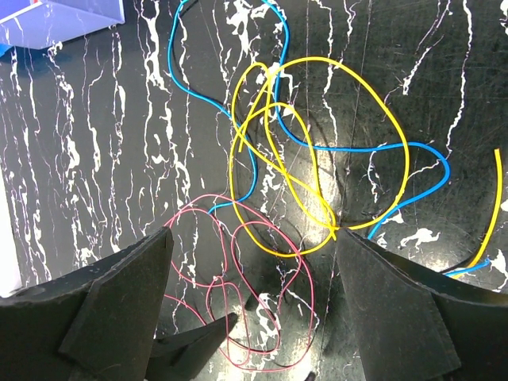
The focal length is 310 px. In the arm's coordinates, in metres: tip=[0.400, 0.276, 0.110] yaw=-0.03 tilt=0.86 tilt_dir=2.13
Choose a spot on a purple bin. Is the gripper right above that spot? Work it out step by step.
Purple bin: pixel (34, 24)
Spot straight below the gripper: (325, 199)
Offset right in the image ≈ -0.270 m
Offset up in the image ≈ 0.152 m
Image right, in the arm's axes = (cos(yaw), sin(yaw)) = (cos(-0.03), sin(-0.03)) = (1.000, -0.030)
Image up, in the arm's axes = (-sin(yaw), cos(yaw)) = (0.030, 1.000)
Move = offset right × image right + offset up × image up = -0.270 × (1.000, -0.030) + 0.152 × (0.030, 1.000) = (-0.265, 0.160) m
New position = tip + move = (0.400, 0.276) + (-0.265, 0.160) = (0.135, 0.436) m
Length of the move = √((-0.265)² + 0.160²) = 0.310 m
Lined up (within 0.02 m)? 0.310 ≥ 0.02, so no
